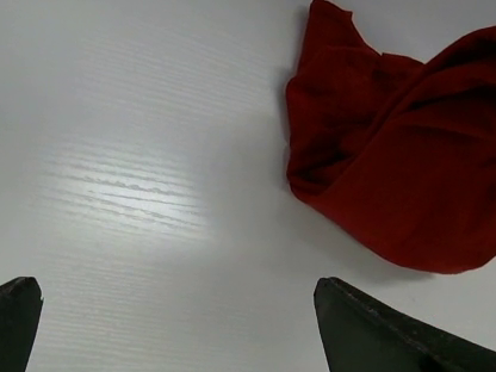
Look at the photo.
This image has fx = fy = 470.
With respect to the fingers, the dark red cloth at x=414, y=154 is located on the right.
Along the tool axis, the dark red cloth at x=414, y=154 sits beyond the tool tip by 14 cm.
